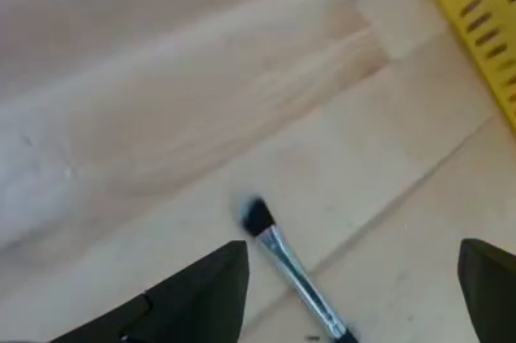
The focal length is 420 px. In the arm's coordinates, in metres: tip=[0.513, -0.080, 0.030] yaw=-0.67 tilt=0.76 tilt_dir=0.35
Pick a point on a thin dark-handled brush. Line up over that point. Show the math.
Thin dark-handled brush: pixel (309, 299)
Where the gripper would land: (303, 272)
Error right in the image ≈ 0.002 m
Error up in the image ≈ -0.010 m
Image right, in the arm's axes = (cos(yaw), sin(yaw)) = (cos(-0.67), sin(-0.67)) = (0.784, -0.621)
Image up, in the arm's axes = (-sin(yaw), cos(yaw)) = (0.621, 0.784)
Move = error right · image right + error up · image up = 0.002 · (0.784, -0.621) + (-0.010) · (0.621, 0.784) = (-0.005, -0.009) m
New position = tip + move = (0.513, -0.080) + (-0.005, -0.009) = (0.508, -0.089) m
Distance to move = √((-0.005)² + (-0.009)²) = 0.010 m
Lined up before the move (within 0.02 m)? 0.010 < 0.02, so yes
